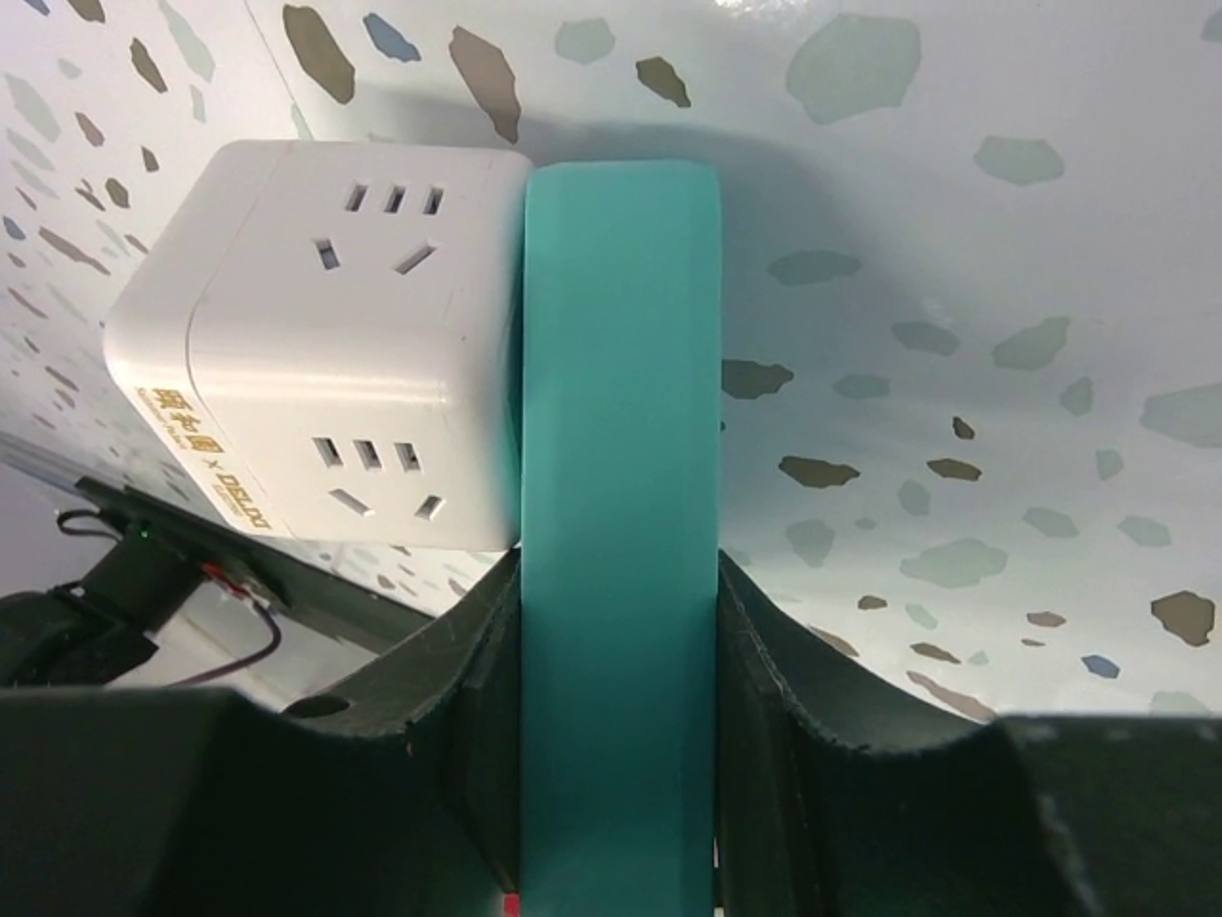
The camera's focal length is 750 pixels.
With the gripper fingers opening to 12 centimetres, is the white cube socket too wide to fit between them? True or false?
false
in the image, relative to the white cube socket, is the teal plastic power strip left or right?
right
